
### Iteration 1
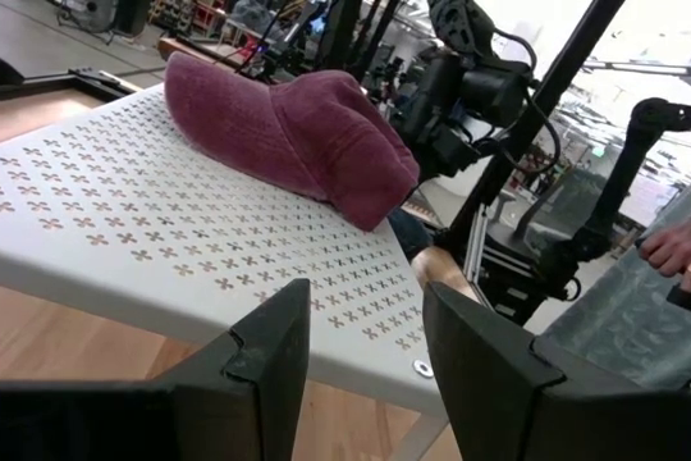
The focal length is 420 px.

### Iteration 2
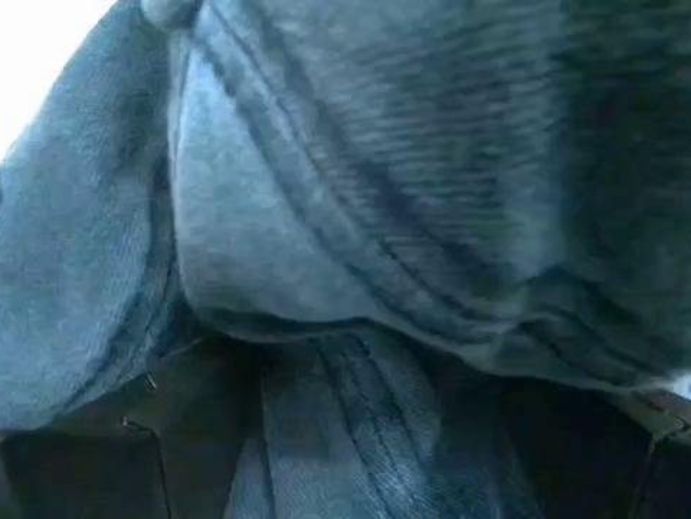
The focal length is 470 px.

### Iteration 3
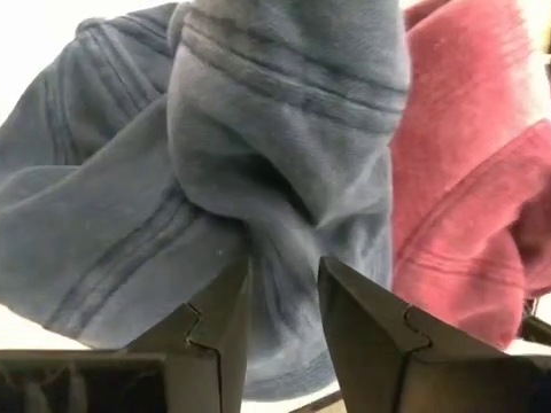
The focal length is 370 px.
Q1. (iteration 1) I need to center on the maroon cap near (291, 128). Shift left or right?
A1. left

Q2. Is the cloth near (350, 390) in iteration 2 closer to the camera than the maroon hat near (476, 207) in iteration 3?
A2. yep

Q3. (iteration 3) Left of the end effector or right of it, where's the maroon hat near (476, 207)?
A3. right

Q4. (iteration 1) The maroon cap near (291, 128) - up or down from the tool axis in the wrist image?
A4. up

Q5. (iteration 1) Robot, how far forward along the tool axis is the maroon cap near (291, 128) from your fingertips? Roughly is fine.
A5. 20 cm

